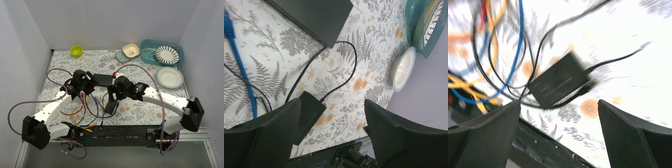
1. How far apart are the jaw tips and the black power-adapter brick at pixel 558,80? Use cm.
9.9cm.
